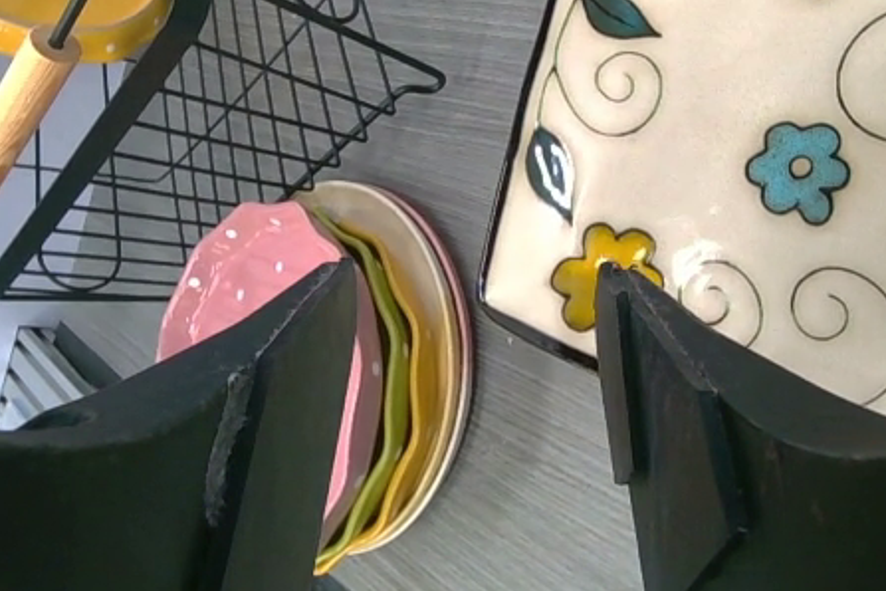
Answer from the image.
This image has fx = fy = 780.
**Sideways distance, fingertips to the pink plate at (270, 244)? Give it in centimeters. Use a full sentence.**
Lining my fingers up with the pink plate at (270, 244) takes a sideways move of 11.8 centimeters left.

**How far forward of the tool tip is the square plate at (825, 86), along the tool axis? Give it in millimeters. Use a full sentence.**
Looking down the gripper's axis, the fingertips are behind the square plate at (825, 86) by 119 millimeters.

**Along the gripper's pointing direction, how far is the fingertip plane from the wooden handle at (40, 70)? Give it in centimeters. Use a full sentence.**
The approach-axis offset between the TCP and the wooden handle at (40, 70) is 12.9 centimeters.

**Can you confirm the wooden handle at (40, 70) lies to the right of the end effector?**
No

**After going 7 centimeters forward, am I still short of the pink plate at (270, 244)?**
Yes

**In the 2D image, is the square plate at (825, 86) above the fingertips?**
Yes.

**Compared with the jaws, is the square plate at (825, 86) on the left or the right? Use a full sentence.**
With the gripper as reference, the square plate at (825, 86) sits to the right.

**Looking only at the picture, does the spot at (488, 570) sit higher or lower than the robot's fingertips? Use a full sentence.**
In the picture, the spot at (488, 570) appears lower than the robot's fingertips.

